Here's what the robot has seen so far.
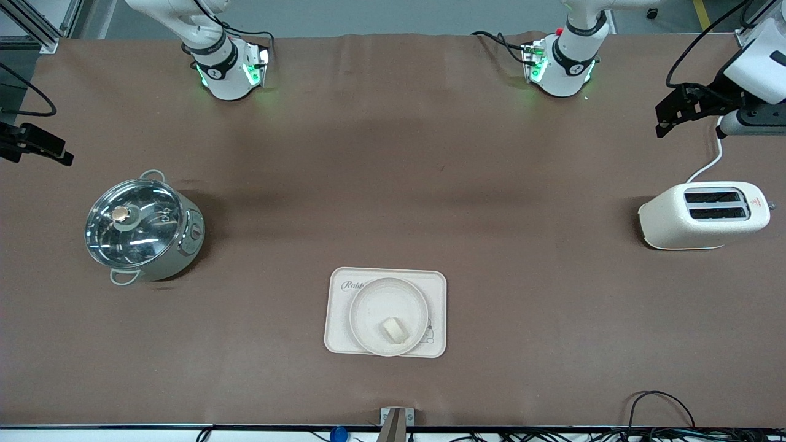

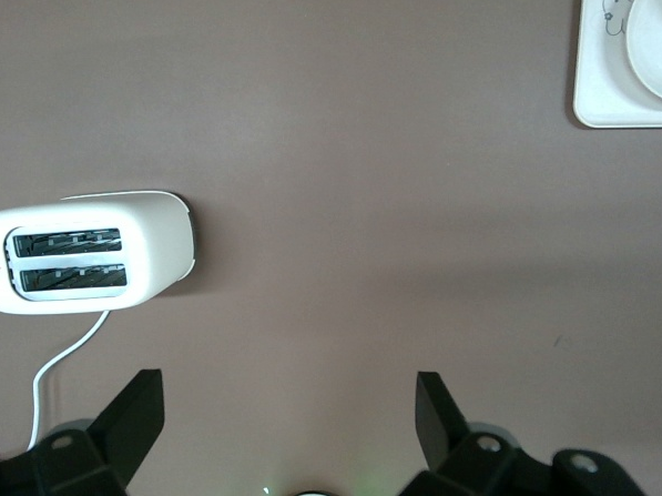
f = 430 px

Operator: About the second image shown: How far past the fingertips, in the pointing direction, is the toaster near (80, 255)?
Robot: 13.7 inches
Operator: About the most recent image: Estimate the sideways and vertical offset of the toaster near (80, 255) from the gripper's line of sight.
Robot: 10.7 inches left and 0.3 inches up
